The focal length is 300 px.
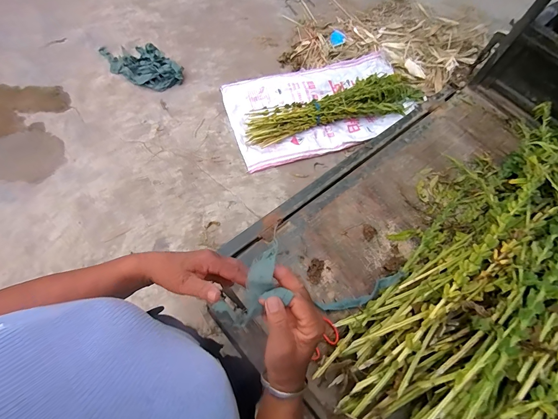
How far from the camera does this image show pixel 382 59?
1921 millimetres

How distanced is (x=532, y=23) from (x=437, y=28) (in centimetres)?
133.3

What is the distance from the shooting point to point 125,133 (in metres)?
1.625

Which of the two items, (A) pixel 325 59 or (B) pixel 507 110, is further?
(A) pixel 325 59

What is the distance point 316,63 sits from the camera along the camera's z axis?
1.923 meters

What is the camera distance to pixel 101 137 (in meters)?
1.621

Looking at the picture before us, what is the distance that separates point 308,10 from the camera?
6.959 ft

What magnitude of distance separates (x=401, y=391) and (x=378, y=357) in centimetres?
8.0

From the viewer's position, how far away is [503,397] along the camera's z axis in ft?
2.137

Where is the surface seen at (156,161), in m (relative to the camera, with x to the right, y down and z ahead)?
(-0.636, -0.250, 1.576)

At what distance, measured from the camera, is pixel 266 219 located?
0.922 metres

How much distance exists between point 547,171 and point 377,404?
29.96 inches

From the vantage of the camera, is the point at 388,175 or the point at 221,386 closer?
the point at 221,386

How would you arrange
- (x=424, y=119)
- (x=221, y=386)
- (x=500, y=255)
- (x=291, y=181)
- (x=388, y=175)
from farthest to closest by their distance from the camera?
(x=291, y=181)
(x=424, y=119)
(x=388, y=175)
(x=500, y=255)
(x=221, y=386)

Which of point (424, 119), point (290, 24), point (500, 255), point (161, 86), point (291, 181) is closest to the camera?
point (500, 255)

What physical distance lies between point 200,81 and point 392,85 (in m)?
1.142

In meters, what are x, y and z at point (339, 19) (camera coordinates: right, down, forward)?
(0.422, -1.335, 2.121)

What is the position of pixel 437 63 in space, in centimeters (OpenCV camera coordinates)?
(104.5, -96.0, 198.9)

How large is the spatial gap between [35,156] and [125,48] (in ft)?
2.839

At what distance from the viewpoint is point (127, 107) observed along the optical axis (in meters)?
1.675

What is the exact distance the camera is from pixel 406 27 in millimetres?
2153

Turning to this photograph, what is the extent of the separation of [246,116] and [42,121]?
1094mm

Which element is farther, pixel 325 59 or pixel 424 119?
pixel 325 59
